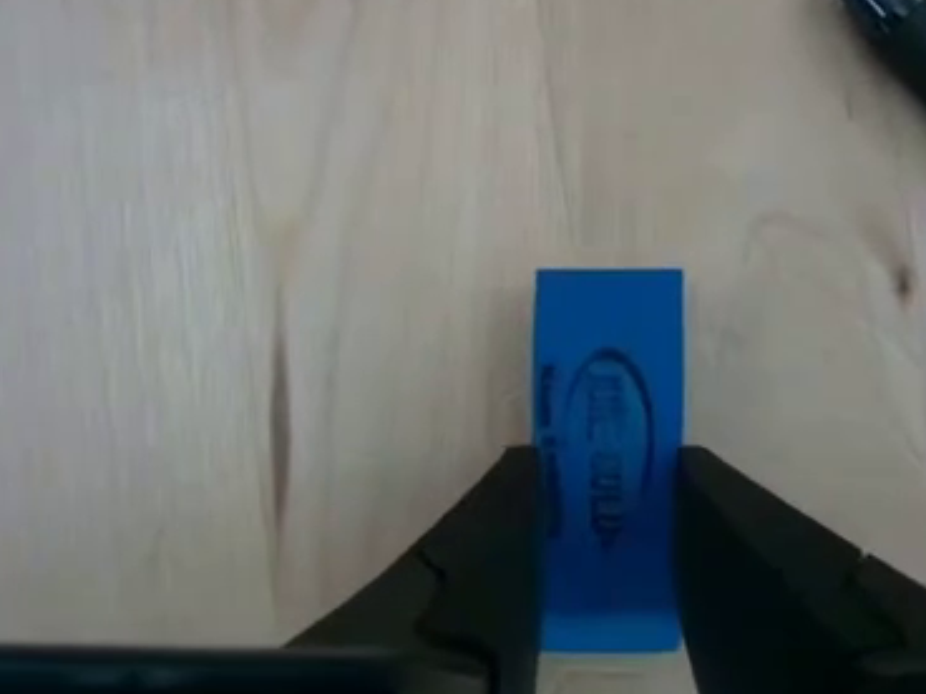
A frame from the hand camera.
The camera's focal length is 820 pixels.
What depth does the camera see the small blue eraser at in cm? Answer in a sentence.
The distance from the camera to the small blue eraser is 9.8 cm.
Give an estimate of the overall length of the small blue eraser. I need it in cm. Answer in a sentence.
In the real world, the longest dimension of the small blue eraser is about 4.5 cm.
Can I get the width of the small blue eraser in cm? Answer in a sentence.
To fit around the small blue eraser, the fingers should spread 1.6 cm.
